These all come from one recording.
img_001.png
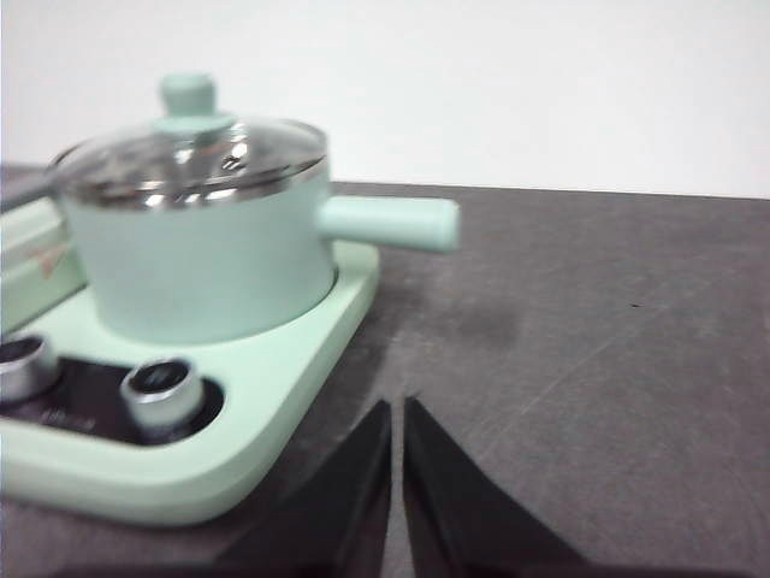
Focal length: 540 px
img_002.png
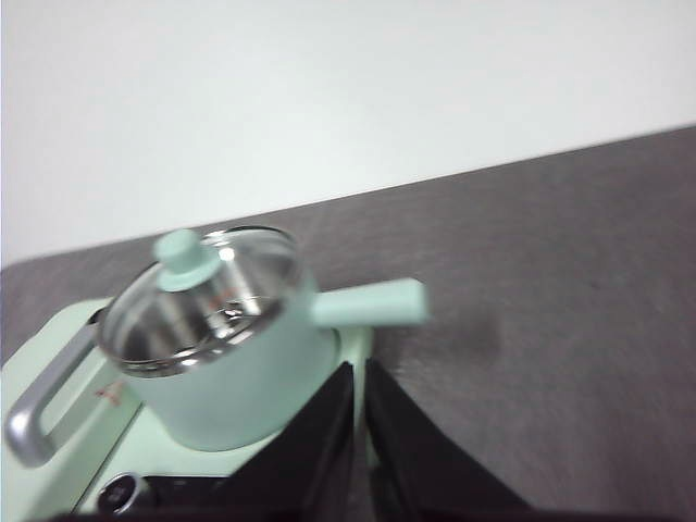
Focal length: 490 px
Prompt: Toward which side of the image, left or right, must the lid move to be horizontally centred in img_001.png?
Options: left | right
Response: right

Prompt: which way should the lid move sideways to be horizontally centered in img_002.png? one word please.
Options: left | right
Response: right

